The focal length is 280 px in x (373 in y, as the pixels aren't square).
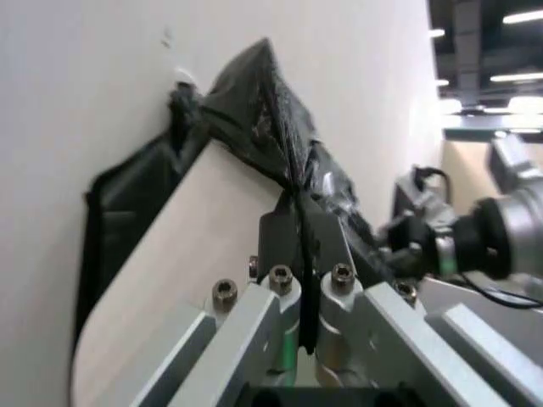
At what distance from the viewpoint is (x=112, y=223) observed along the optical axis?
0.394 metres

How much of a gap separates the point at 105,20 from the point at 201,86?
188 millimetres

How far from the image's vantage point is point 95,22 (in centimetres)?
39.6

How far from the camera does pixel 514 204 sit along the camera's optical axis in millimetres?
280

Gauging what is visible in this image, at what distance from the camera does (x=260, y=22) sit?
692mm

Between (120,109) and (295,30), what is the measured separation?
22.42 inches

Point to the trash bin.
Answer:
(183, 246)

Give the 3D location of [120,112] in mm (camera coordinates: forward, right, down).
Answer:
(436, -237, -112)

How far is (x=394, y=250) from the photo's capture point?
314 mm

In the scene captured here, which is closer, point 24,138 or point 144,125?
point 24,138

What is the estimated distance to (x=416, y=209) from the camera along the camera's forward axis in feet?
1.048

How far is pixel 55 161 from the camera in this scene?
37.2 cm

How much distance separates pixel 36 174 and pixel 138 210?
0.130m

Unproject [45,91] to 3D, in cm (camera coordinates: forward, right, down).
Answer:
(35.6, -29.3, -11.2)

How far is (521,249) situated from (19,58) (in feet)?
1.920

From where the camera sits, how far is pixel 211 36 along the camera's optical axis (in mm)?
569

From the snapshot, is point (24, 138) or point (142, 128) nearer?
point (24, 138)
